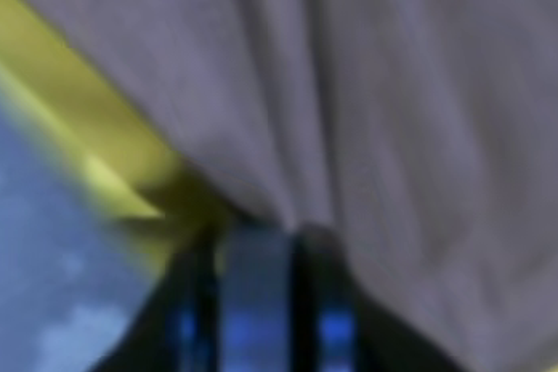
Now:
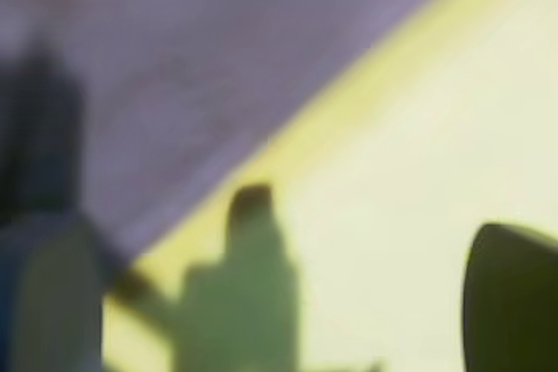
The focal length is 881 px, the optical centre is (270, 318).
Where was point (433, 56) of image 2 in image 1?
out of view
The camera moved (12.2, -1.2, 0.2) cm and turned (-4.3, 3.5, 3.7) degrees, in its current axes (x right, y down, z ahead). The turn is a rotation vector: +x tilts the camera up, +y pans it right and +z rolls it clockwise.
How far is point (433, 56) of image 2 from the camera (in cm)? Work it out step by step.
In image 1: out of view, so can't triangulate
Depth ≈ 21.9 cm
